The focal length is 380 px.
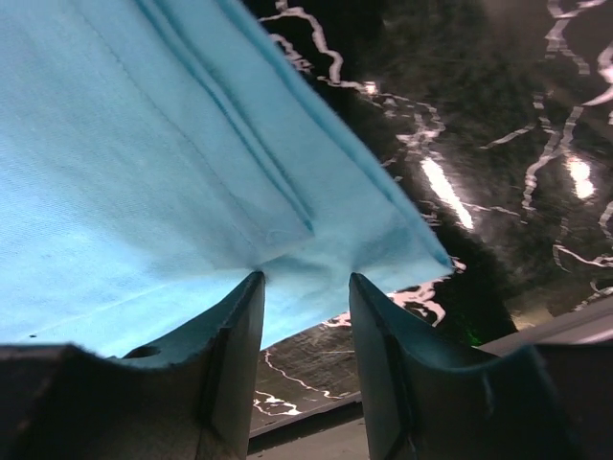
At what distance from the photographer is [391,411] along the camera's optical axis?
7.7 centimetres

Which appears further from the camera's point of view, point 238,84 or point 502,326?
point 502,326

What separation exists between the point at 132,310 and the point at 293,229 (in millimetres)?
81

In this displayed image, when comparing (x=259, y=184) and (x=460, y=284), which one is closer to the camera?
(x=259, y=184)

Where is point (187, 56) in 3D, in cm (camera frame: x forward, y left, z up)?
(9.2, 3.0, 4.4)

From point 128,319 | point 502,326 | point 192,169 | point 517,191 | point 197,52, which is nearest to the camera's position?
point 197,52

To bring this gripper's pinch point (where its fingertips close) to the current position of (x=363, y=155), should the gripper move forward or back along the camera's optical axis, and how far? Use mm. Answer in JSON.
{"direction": "back", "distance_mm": 30}

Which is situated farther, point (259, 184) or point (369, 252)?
point (369, 252)

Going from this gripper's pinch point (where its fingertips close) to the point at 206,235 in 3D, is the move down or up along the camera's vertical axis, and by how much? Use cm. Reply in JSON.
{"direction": "up", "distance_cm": 1.9}

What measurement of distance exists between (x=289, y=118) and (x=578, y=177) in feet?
0.352

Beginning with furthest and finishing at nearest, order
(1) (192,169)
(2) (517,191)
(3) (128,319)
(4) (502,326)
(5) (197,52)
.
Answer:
(4) (502,326) → (3) (128,319) → (2) (517,191) → (1) (192,169) → (5) (197,52)

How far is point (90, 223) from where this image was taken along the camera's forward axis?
123 millimetres

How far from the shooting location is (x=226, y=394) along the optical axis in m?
0.084

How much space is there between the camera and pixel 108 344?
0.173 meters

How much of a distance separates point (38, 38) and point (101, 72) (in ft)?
0.043

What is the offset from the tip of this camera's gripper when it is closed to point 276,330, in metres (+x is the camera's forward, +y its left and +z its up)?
(0.031, 0.015, -0.027)

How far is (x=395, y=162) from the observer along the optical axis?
0.400ft

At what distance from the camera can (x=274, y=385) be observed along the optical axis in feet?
0.768

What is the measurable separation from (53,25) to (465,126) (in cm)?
11.1

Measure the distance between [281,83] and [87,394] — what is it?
0.085 m

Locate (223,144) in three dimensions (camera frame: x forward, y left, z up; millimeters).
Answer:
(110, 25, 26)

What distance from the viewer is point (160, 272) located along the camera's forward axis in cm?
14.1

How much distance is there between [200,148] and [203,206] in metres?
0.021

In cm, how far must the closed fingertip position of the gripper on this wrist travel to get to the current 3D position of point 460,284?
7.6

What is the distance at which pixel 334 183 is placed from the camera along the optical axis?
0.408 ft

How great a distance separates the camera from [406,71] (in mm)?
101

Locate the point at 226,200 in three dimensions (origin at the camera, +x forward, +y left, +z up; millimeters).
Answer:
(123, 28, 11)
